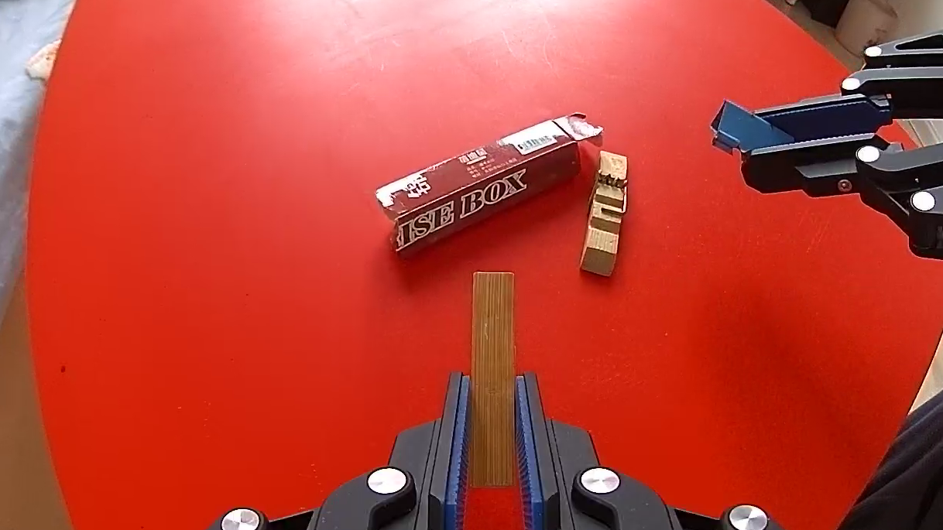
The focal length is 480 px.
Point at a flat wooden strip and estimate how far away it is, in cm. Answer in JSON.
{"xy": [493, 337], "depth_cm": 12.8}
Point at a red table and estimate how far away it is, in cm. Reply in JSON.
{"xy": [333, 20], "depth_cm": 23.5}
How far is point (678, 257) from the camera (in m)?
0.175
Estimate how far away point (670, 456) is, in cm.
13.9
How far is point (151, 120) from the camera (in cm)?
19.5
